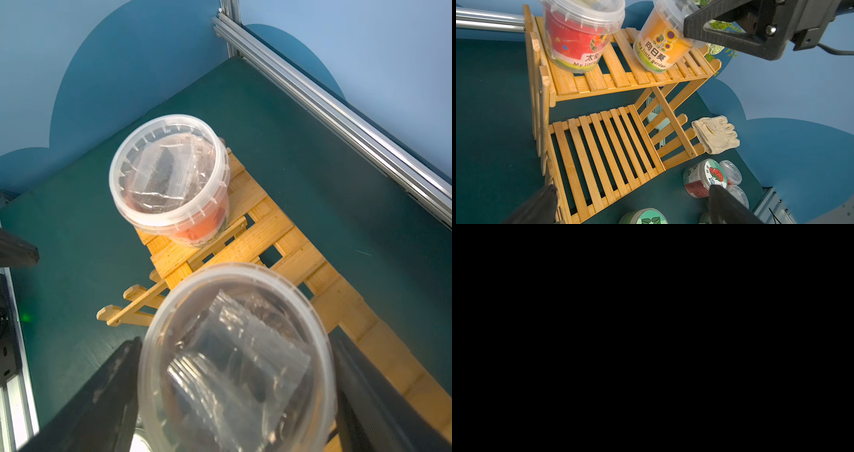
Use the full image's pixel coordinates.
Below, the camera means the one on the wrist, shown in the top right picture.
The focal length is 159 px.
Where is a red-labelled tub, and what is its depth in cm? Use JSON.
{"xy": [577, 24], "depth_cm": 11.2}
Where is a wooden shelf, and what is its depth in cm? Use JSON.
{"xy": [604, 147], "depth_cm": 39.7}
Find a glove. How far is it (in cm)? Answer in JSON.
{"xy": [716, 134], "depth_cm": 62.9}
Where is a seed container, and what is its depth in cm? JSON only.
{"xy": [663, 41], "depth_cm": 15.7}
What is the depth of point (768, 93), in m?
0.581
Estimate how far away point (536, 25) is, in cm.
16.3
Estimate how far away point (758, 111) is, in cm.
61.6
